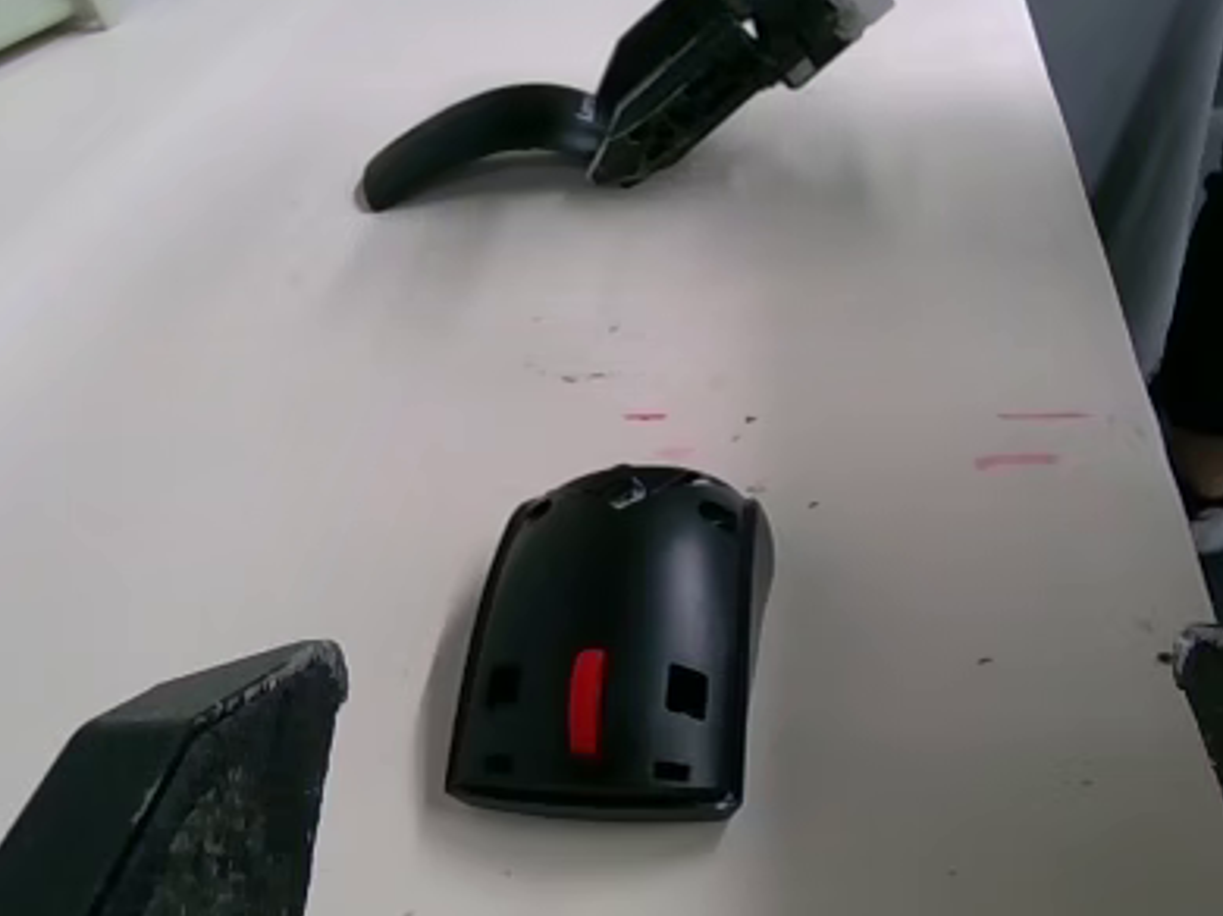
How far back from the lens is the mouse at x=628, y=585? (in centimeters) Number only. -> 25
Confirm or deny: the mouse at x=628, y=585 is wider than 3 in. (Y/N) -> N
